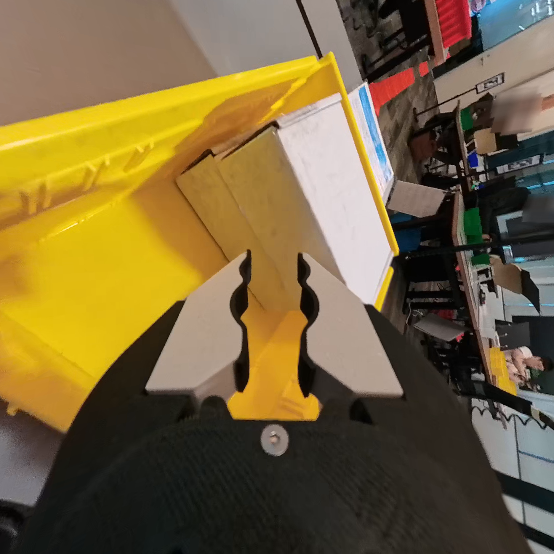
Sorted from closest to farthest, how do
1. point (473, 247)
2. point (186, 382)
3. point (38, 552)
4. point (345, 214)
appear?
point (38, 552) < point (186, 382) < point (345, 214) < point (473, 247)

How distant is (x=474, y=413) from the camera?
14.129 feet

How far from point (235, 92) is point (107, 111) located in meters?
0.071

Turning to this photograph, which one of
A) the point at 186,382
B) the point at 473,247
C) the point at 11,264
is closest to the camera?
the point at 186,382

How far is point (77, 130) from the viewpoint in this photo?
73 millimetres

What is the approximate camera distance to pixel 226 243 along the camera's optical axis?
21.3 cm

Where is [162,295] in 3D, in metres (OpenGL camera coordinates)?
(-0.088, -0.014, -0.183)

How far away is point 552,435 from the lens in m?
4.092

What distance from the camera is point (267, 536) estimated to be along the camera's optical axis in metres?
0.039

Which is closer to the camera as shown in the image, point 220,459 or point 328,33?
point 220,459

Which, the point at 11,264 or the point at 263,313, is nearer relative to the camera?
the point at 11,264

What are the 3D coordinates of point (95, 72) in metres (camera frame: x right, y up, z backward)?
(-0.126, 0.143, -0.164)

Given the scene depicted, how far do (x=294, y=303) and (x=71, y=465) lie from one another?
0.593 ft

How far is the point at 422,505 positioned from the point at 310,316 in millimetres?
65

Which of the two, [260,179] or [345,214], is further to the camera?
[345,214]

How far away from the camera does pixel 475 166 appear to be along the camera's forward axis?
142.29 inches

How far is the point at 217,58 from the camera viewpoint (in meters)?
0.242

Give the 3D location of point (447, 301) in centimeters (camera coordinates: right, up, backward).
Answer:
(198.5, -28.9, -279.8)

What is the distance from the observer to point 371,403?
6.1cm

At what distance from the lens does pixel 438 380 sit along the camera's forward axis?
0.067m

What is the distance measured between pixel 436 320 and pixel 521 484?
2.084 meters

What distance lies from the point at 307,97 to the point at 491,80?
16.833 ft

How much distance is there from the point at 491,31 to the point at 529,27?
567 millimetres
